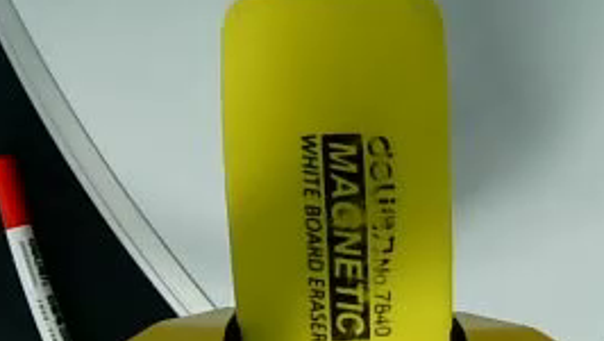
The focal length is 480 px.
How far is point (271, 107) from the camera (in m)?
0.092
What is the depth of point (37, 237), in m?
0.205
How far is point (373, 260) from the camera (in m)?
0.089
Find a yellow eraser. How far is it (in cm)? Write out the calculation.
Position in the image: (337, 87)
Edges: (230, 226), (450, 219)
Apparent span = √((450 - 230)² + (226 - 219)²) = 220 px
Real span ≈ 4.3 cm
Distance from the camera = focal length · real span / apparent span = 480 · 4.3 / 220 = 9.4 cm
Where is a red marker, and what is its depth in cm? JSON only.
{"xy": [48, 317], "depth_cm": 19.3}
